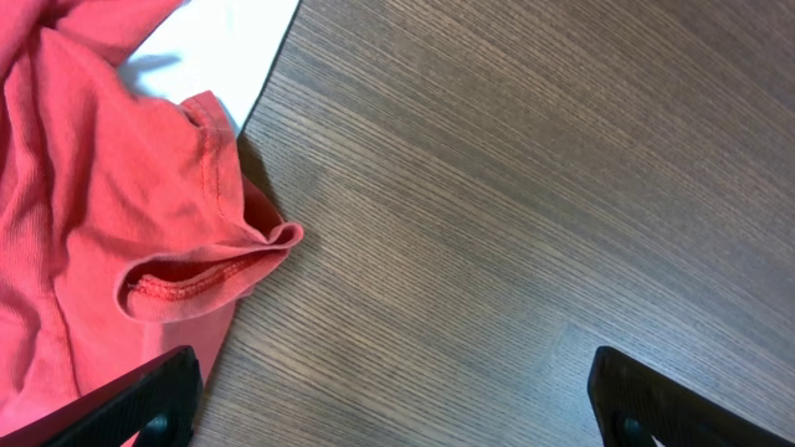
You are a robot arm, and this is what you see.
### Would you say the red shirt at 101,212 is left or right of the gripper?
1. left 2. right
1.

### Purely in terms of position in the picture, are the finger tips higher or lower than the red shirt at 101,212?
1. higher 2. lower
2.

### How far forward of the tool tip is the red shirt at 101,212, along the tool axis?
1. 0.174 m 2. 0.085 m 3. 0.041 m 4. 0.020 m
2.

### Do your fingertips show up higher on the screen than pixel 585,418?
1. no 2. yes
2.

